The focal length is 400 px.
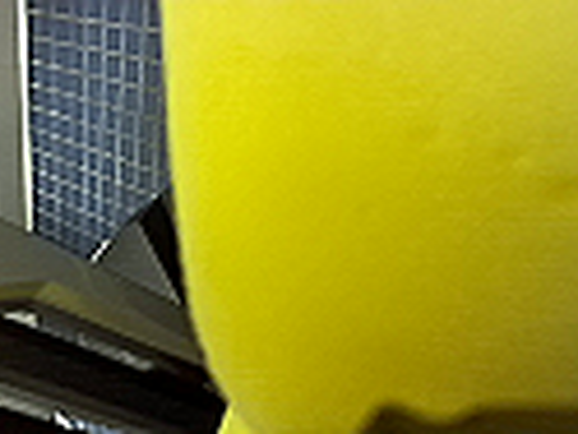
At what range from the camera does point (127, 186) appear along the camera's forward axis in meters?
0.86

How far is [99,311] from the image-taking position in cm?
22.5

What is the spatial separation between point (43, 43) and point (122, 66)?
25.2 cm

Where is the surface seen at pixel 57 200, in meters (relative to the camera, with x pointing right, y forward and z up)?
(-0.587, 0.986, 0.041)

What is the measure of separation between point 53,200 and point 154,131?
0.42 m

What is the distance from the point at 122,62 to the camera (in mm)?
787

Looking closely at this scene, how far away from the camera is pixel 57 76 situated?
0.88 meters

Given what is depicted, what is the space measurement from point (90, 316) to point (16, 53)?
98.2cm

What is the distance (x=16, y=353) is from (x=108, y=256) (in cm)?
33.8

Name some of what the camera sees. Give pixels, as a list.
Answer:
- yellow sponge (404, 210)

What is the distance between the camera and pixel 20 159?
0.99m

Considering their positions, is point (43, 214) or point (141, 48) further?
point (43, 214)

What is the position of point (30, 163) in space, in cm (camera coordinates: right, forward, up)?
(-67.7, 101.0, 13.9)

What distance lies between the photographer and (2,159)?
953mm

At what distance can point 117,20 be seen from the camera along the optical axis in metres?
0.77

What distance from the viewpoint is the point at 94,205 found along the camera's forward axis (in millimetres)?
926
